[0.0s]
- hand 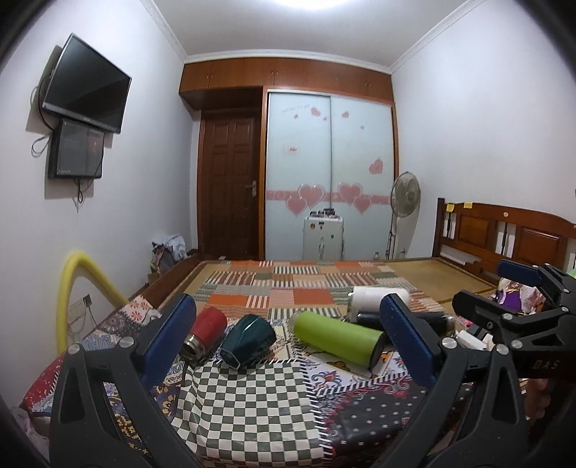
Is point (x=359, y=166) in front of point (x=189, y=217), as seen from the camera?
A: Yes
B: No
A: Yes
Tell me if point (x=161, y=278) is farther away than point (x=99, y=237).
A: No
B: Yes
A: No
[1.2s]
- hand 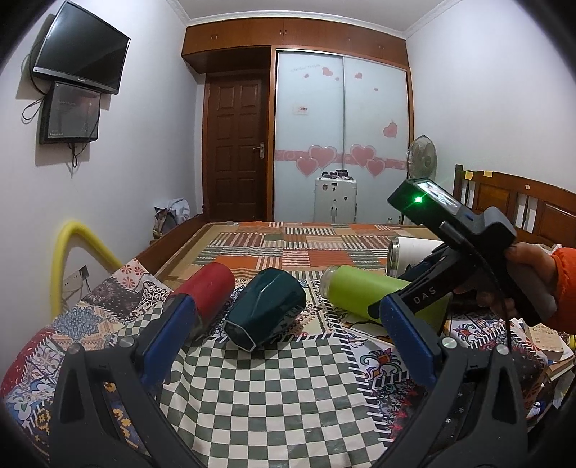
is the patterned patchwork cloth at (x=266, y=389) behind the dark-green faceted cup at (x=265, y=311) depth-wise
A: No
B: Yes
A: No
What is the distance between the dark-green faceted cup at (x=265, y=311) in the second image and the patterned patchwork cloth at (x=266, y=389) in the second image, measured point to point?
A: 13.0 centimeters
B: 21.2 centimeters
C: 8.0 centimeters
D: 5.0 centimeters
C: 8.0 centimeters
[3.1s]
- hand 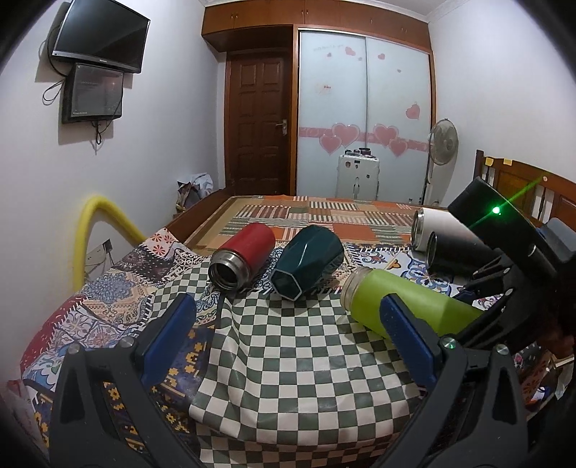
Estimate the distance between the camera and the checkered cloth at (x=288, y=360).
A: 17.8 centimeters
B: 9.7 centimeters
A: 17.8 centimeters
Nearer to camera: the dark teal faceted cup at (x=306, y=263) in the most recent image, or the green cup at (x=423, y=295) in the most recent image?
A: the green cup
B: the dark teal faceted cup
A: the green cup
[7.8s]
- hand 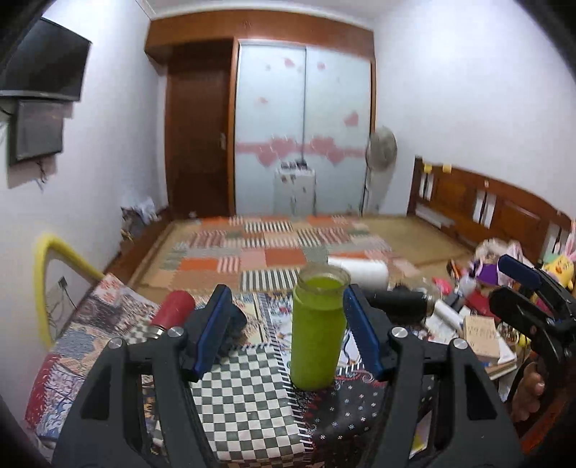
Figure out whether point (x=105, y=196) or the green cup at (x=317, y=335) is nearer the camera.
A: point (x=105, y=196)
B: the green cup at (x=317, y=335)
B: the green cup at (x=317, y=335)
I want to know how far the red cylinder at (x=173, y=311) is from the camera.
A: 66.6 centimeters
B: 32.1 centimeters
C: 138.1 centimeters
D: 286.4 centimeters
B: 32.1 centimeters
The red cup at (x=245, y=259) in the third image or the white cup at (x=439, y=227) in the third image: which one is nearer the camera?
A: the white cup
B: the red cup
B: the red cup
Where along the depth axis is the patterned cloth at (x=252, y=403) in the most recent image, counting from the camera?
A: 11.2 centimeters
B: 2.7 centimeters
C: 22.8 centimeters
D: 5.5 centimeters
C: 22.8 centimeters
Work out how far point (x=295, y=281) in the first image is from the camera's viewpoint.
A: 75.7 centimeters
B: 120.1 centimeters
B: 120.1 centimeters
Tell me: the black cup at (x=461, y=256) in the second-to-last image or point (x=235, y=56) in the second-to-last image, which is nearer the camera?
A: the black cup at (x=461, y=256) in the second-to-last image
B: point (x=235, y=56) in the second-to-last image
A: the black cup at (x=461, y=256) in the second-to-last image
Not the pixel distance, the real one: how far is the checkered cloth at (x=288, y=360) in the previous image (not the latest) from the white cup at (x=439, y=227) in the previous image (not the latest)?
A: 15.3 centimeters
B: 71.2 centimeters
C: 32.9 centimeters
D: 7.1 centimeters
C: 32.9 centimeters
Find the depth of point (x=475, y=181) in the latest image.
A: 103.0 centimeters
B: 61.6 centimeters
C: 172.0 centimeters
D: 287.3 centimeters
A: 103.0 centimeters
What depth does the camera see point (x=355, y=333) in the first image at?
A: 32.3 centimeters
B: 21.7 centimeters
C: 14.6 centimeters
A: 32.3 centimeters
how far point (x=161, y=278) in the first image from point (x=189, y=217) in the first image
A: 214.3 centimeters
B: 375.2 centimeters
A: 214.3 centimeters
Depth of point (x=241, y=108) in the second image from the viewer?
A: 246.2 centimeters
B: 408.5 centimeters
A: 246.2 centimeters
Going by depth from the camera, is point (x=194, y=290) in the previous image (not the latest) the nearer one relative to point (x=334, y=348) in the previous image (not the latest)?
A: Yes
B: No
B: No
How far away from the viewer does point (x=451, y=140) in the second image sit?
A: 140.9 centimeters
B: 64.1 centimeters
A: 140.9 centimeters
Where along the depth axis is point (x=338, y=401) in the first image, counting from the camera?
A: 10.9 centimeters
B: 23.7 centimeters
B: 23.7 centimeters
